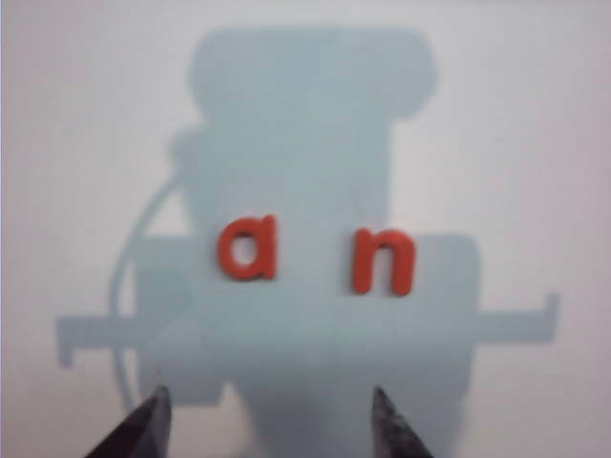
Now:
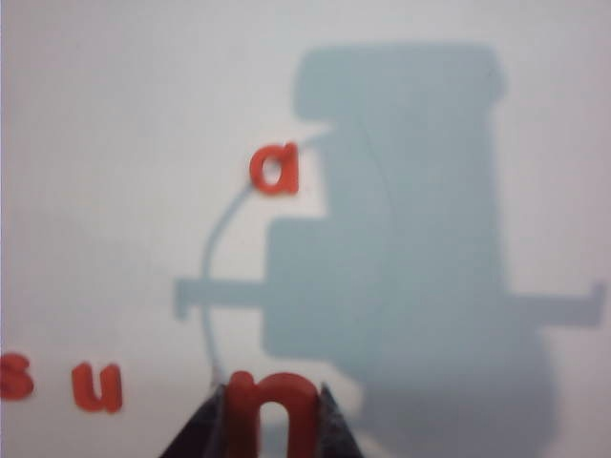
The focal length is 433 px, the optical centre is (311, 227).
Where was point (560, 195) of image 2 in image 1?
[579, 275]
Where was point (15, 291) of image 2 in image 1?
out of view
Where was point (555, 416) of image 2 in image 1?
out of view
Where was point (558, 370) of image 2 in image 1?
out of view
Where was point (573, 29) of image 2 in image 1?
[597, 96]
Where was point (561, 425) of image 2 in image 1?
out of view
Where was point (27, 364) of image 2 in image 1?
out of view
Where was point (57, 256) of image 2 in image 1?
out of view
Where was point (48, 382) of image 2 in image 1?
out of view
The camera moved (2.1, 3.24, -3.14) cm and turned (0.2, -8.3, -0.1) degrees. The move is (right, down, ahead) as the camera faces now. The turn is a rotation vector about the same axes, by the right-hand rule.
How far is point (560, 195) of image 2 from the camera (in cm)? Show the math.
Match in image 1: (579, 275)
Lens distortion: small
Without the rotation = (579, 275) rotated by (-0.2, 8.3, 0.1) degrees = (675, 283)
Shift in x = 675 - 560 = 115 px
Pixels from centre = 675 - 311 = 364 px
Depth = (focal length * move right - pixels from centre * move ahead) / shift = (433 * 2.1 - 364 * (-3.14)) / 115 = (909.3 - (-1142.96)) / 115 = 2052.26 / 115 = 17.8 cm
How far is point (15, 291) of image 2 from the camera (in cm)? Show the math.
Match in image 1: out of view, so can't triangulate
Depth by eye ~ 21.6 cm
